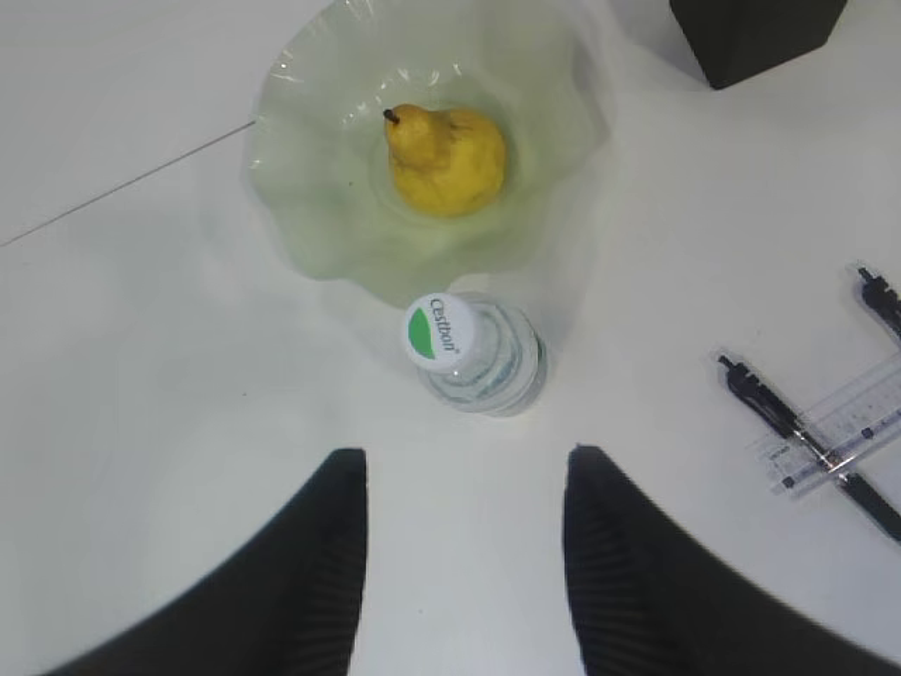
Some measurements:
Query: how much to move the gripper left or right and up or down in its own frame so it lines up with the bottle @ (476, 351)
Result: right by 0.007 m, down by 0.038 m
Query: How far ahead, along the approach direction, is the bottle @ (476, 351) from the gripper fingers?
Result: about 0.147 m
